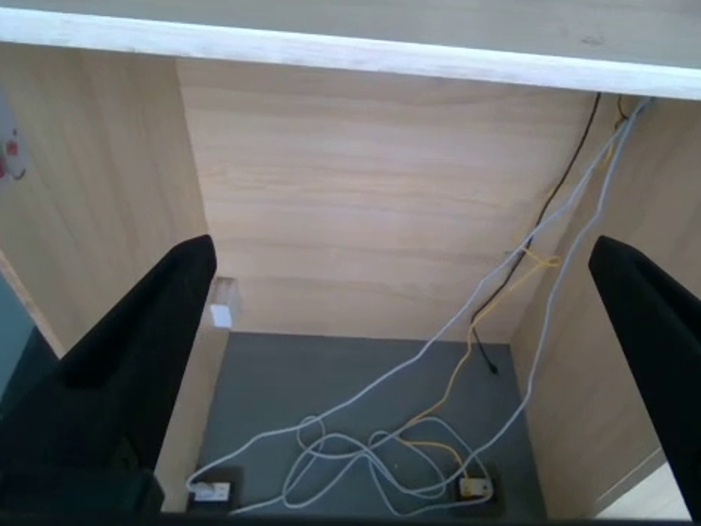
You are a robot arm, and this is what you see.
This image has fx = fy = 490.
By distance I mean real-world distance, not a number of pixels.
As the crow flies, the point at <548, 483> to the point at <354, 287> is 0.576 m.
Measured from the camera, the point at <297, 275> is 1.054 m away.
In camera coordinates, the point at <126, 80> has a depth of 0.596 m.
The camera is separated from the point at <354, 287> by 1.083 m.
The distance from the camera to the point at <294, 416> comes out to 1.075 m.
